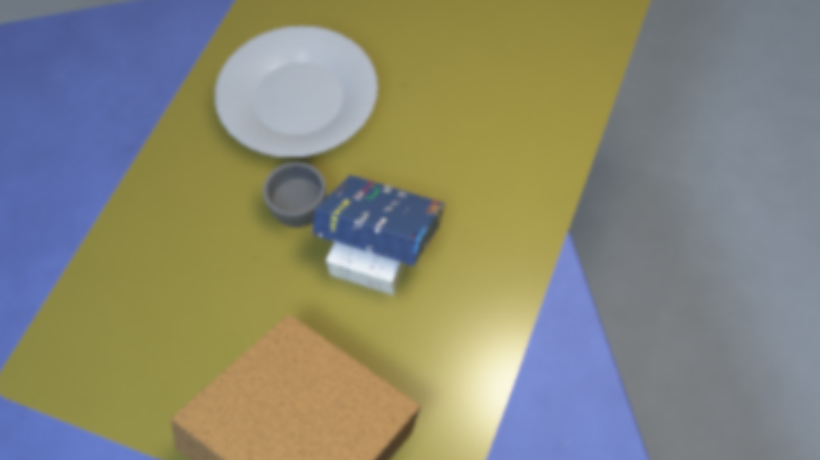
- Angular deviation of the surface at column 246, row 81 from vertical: 67°
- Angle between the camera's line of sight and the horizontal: 61°
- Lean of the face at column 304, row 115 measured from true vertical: 90°
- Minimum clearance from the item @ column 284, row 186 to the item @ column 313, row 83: 1.3 cm
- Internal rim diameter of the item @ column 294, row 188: 4.8 cm
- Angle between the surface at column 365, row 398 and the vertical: 72°
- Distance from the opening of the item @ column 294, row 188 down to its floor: 2.0 cm
